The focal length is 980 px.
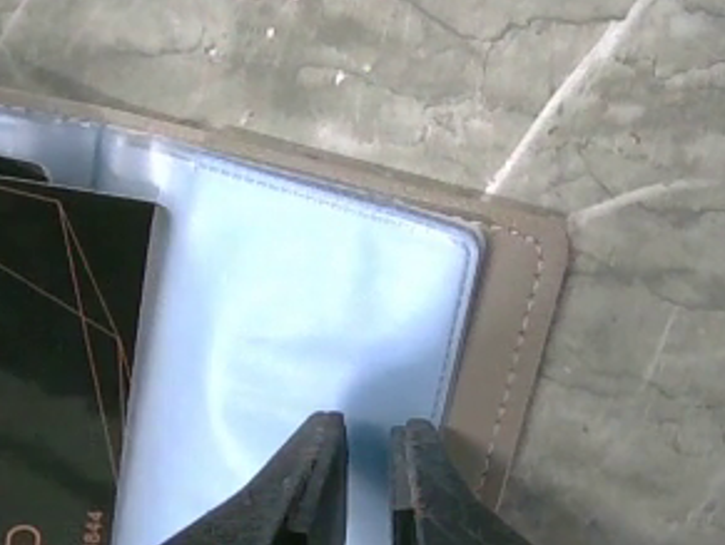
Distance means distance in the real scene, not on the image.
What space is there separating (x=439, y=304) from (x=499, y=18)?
1.67 inches

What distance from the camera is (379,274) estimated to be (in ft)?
0.490

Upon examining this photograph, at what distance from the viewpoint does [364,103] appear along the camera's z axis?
0.487 ft

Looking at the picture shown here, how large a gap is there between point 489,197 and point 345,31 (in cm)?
3.3

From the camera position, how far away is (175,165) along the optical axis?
0.511 ft

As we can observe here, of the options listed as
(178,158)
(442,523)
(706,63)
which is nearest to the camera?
(442,523)

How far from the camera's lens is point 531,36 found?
5.50 inches

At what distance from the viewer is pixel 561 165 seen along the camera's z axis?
142 mm

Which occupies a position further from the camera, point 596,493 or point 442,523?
point 596,493

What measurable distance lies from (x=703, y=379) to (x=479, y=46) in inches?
2.31

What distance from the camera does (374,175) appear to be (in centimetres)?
15.0

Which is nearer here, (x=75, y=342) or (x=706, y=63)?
(x=706, y=63)

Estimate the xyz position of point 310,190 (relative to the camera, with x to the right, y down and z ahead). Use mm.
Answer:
(-8, -12, 150)

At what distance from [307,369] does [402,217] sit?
29 mm

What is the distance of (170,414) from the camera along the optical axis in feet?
0.533

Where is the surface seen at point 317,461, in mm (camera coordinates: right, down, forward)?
(-6, 24, 123)

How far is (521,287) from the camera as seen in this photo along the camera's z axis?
0.146 m

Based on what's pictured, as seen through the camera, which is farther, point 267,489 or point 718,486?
point 718,486

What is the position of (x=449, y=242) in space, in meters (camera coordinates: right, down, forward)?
(0.013, -0.004, 0.147)

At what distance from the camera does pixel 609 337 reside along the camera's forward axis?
14.5cm

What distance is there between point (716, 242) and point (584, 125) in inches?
0.99

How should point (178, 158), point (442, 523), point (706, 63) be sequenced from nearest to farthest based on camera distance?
point (442, 523)
point (706, 63)
point (178, 158)
